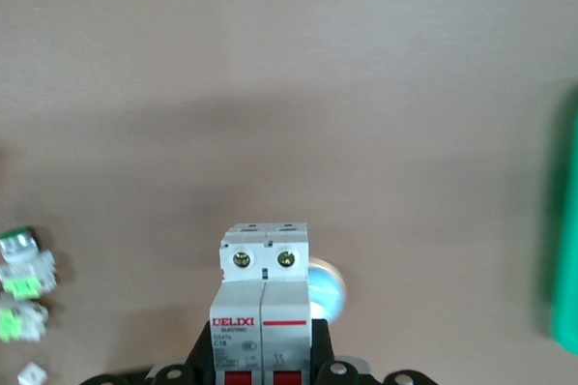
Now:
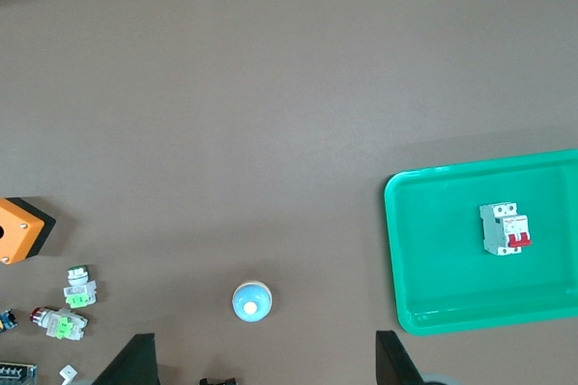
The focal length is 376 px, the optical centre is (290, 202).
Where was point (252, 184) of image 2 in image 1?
[319, 87]
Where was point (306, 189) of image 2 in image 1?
[423, 98]
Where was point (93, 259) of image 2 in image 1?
[41, 217]
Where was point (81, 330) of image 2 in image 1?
[40, 323]
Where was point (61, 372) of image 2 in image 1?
[20, 378]
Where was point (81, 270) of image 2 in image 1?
[22, 238]
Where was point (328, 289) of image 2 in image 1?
[437, 273]
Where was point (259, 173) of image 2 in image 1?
[333, 65]
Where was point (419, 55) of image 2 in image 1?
out of view
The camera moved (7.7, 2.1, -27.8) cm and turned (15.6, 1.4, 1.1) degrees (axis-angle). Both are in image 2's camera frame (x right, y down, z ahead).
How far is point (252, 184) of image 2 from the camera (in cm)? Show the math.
Match in image 1: (319, 87)
Lens distortion: small
Corrected for the turn = (319, 87) rotated by (-15.6, -1.4, -1.1) degrees = (308, 192)
Disparity in x = 308 - 252 = 56 px
Pixels from centre = 308 - 290 = 18 px
Depth = (focal length * move right - pixels from centre * move ahead) / disparity = (376 * 7.7 - 18 * (-27.8)) / 56 = (2895.2 - (-500.4)) / 56 = 3395.6 / 56 = 60.6 cm
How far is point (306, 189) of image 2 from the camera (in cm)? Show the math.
Match in image 1: (423, 98)
Lens distortion: small
Corrected for the turn = (423, 98) rotated by (-15.6, -1.4, -1.1) degrees = (407, 201)
Disparity in x = 407 - 306 = 101 px
Pixels from centre = 407 - 290 = 117 px
Depth = (focal length * move right - pixels from centre * move ahead) / disparity = (376 * 7.7 - 117 * (-27.8)) / 101 = (2895.2 - (-3252.6)) / 101 = 6147.8 / 101 = 60.9 cm
